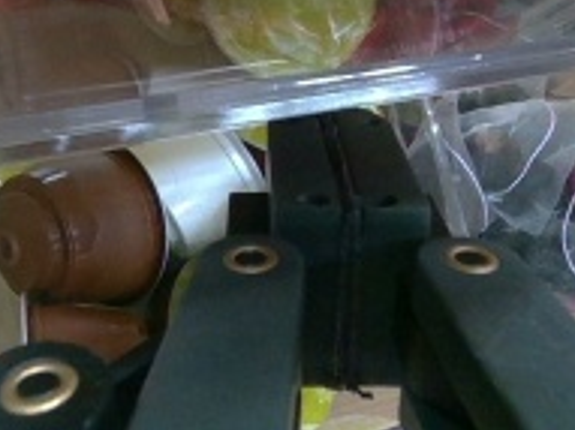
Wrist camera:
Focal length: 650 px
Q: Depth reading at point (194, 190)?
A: 18.2 cm
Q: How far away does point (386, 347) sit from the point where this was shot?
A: 8.9 cm
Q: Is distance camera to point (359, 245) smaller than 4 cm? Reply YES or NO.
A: NO
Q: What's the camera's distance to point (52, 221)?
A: 16.9 cm
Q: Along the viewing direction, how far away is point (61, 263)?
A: 17.0 cm
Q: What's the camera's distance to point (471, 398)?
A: 6.4 cm
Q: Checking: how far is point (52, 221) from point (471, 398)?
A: 13.3 cm
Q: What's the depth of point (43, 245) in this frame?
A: 16.9 cm
